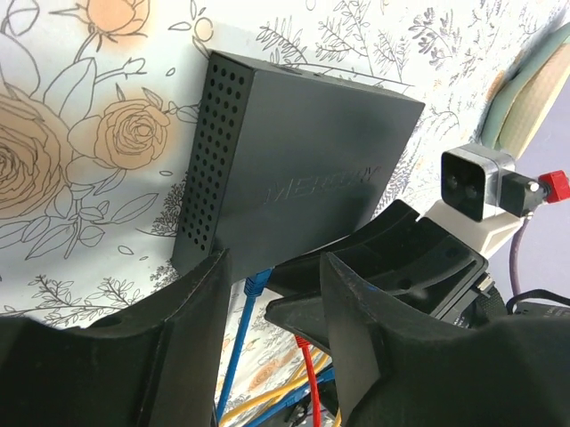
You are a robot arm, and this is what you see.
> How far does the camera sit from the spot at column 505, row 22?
33.4 cm.
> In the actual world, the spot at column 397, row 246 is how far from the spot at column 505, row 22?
26.7 cm.
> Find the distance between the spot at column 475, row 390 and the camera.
3.9 cm.
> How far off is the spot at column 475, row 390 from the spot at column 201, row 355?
7.1 cm.
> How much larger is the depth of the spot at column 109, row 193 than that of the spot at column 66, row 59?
3.1 cm.
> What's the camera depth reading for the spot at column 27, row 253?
11.6 cm.
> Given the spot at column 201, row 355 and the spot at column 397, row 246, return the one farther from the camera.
The spot at column 397, row 246.
